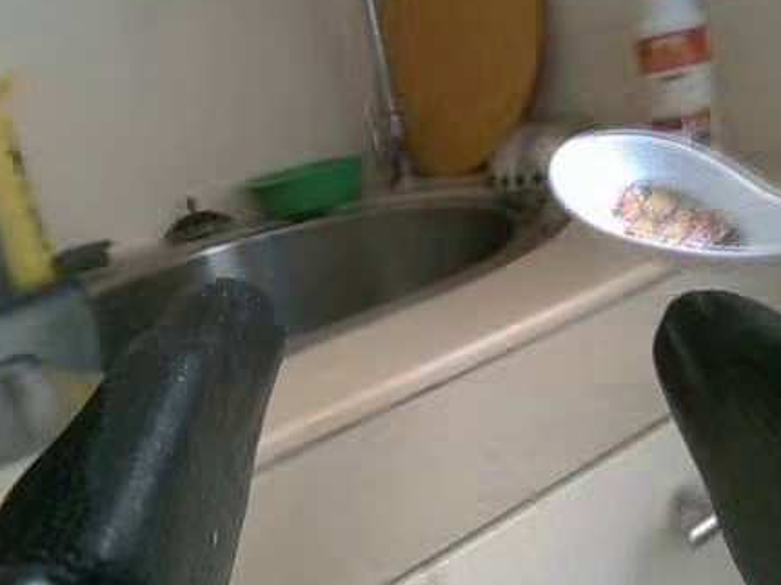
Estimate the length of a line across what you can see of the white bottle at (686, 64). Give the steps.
Real size ≈ 4.9 cm
Edge pixels: (641, 70), (713, 62)
Apparent size = √((713 - 641)² + (70 - 62)²) = 72 px
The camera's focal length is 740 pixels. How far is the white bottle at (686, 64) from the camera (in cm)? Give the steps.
Distance from the camera = focal length × real size / apparent size = 740 × 4.9 / 72 = 50.4 cm
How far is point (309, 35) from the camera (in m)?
0.869
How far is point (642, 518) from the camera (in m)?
0.369
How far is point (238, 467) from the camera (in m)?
0.085
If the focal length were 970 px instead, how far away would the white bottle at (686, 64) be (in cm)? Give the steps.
Distance from the camera = focal length × real size / apparent size = 970 × 4.9 / 72 = 66.0 cm
